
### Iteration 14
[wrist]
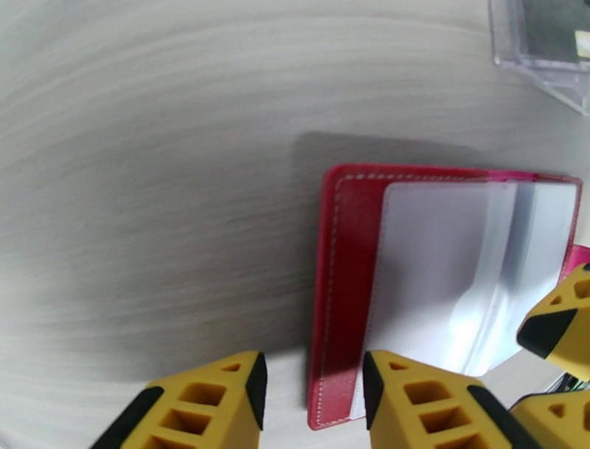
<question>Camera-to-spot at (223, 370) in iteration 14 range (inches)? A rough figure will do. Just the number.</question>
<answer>3</answer>
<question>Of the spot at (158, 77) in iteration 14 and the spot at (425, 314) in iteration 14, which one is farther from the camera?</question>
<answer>spot at (425, 314) in iteration 14</answer>

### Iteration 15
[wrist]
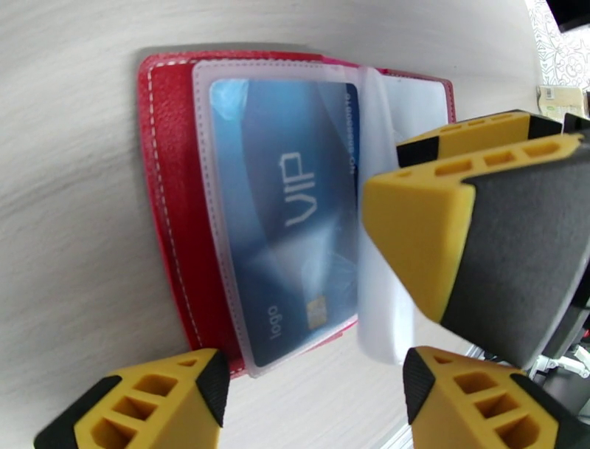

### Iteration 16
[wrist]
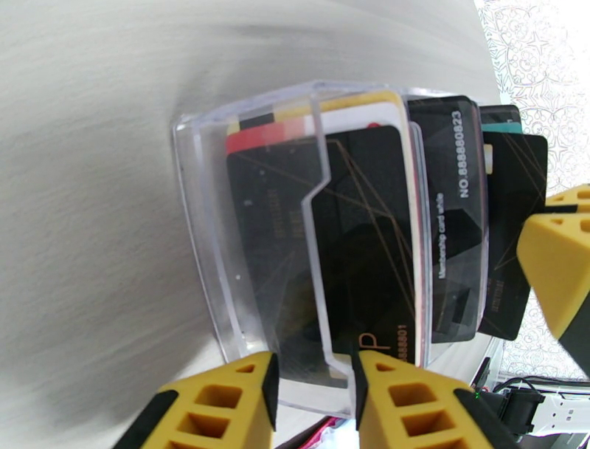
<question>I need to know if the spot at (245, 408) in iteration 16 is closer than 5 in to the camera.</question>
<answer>Yes</answer>
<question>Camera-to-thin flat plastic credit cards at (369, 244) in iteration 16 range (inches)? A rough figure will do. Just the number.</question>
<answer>3</answer>
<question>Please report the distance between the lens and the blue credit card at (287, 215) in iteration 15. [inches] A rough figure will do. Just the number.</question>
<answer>4</answer>
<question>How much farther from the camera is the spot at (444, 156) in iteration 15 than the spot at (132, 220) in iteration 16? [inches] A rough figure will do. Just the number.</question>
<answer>1</answer>
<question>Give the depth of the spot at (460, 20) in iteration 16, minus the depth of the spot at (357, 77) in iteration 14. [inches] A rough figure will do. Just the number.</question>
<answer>10</answer>
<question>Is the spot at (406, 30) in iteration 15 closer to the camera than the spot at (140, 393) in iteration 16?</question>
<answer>No</answer>
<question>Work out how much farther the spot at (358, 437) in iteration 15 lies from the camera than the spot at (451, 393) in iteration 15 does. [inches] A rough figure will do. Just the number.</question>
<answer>4</answer>
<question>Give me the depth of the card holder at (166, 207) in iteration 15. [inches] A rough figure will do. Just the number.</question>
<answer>3</answer>
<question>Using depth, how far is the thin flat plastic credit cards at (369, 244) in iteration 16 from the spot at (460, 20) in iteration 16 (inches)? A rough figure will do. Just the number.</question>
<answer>17</answer>
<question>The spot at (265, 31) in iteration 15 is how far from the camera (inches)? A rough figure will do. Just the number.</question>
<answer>3</answer>
